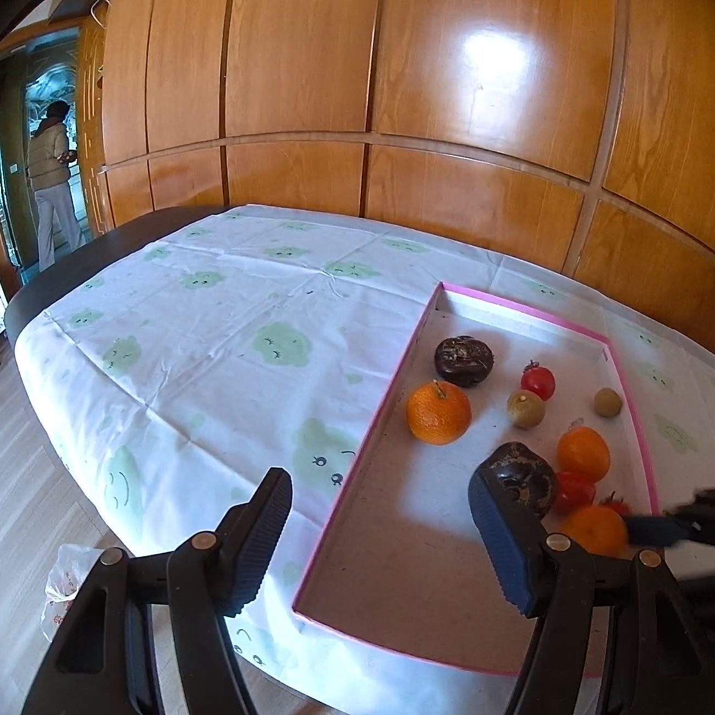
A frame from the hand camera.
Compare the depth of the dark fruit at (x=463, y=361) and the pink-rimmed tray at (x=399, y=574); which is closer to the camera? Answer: Going with the pink-rimmed tray.
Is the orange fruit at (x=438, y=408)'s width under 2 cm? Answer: no
